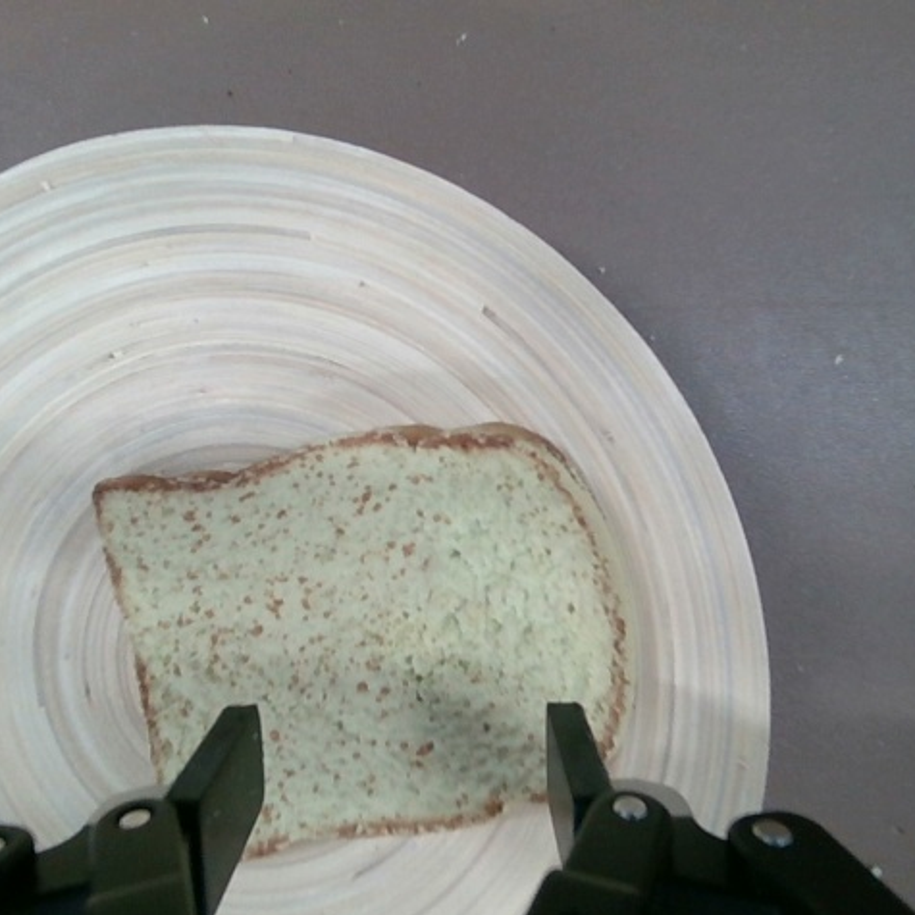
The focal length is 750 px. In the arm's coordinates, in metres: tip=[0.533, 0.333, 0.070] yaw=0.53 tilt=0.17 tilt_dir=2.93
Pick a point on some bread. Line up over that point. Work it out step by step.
Bread: at (372, 600)
Where the gripper would land: (425, 689)
Gap right in the picture ≈ -0.014 m
Gap up in the picture ≈ 0.023 m
Picture right, in the arm's axes = (cos(yaw), sin(yaw)) = (cos(0.53), sin(0.53)) = (0.863, 0.506)
Picture up, in the arm's axes = (-sin(yaw), cos(yaw)) = (-0.506, 0.863)
Move = gap right * picture right + gap up * picture up = -0.014 * (0.863, 0.506) + 0.023 * (-0.506, 0.863) = (-0.024, 0.013) m
Target = tip + move = (0.533, 0.333) + (-0.024, 0.013) = (0.509, 0.346) m
Distance to move = sqrt((-0.024)^2 + 0.013^2) = 0.027 m
Lined up to begin with (within 0.02 m)? 0.027 >= 0.02, so no
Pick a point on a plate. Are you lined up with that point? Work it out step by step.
Plate: at (45, 347)
Where the gripper would land: (425, 689)
Gap right in the picture ≈ -0.107 m
Gap up in the picture ≈ 0.094 m
Picture right, in the arm's axes = (cos(yaw), sin(yaw)) = (cos(0.53), sin(0.53)) = (0.863, 0.506)
Picture up, in the arm's axes = (-sin(yaw), cos(yaw)) = (-0.506, 0.863)
Move = gap right * picture right + gap up * picture up = -0.107 * (0.863, 0.506) + 0.094 * (-0.506, 0.863) = (-0.140, 0.027) m
Target = tip + move = (0.533, 0.333) + (-0.140, 0.027) = (0.393, 0.360) m
Distance to move = sqrt((-0.140)^2 + 0.027^2) = 0.143 m
Lined up (within 0.02 m)? 0.143 >= 0.02, so no
